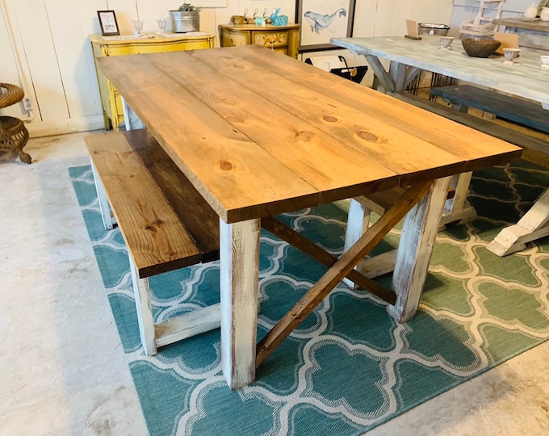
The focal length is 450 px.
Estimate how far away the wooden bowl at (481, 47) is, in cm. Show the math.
Opposite edges: (461, 44), (500, 45)
Physical size ~ 22.1 cm
Size in pixels = sqrt((500 - 461)**2 + (45 - 44)**2) = 39 px
Distance = focal length * physical size / size in pixels = 450 * 22.1 / 39 = 255.0 cm
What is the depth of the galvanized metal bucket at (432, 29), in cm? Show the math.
Opposite edges: (418, 27), (449, 30)
Physical size ~ 29.0 cm
Size in pixels = sqrt((449 - 418)**2 + (30 - 27)**2) = 31 px
Distance = focal length * physical size / size in pixels = 450 * 29.0 / 31 = 421.0 cm
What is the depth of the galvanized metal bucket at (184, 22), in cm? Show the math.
Opposite edges: (170, 21), (199, 21)
Physical size ~ 21.3 cm
Size in pixels = 199 - 170 = 29 px
Distance = focal length * physical size / size in pixels = 450 * 21.3 / 29 = 330.5 cm
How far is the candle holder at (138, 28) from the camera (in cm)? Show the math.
Opposite edges: (137, 19), (138, 36)
Physical size ~ 12.4 cm
Size in pixels = sqrt((138 - 137)**2 + (36 - 19)**2) = 17 px
Distance = focal length * physical size / size in pixels = 450 * 12.4 / 17 = 328.2 cm
